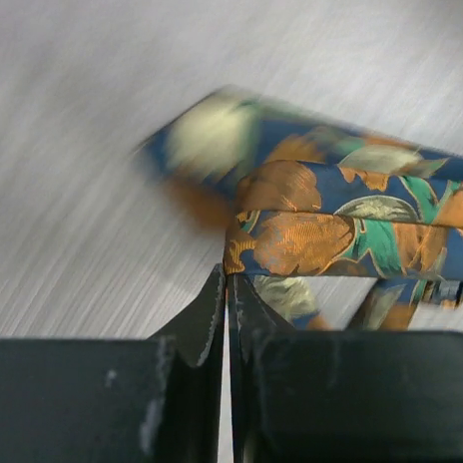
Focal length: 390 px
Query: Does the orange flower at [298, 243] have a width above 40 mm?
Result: no
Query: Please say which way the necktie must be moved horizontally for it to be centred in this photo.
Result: left
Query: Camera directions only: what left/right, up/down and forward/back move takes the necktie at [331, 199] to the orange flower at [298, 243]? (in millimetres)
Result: left: 14 / down: 17 / back: 7
